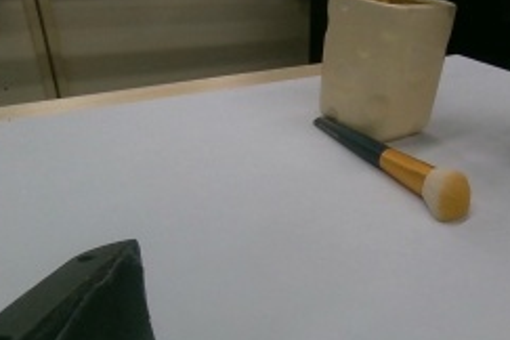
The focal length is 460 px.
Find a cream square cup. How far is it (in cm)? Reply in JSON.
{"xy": [385, 36], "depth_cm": 33.2}
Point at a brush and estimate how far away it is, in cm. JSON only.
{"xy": [437, 183], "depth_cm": 29.5}
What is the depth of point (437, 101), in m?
0.493
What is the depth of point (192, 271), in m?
0.234
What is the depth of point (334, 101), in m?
0.387
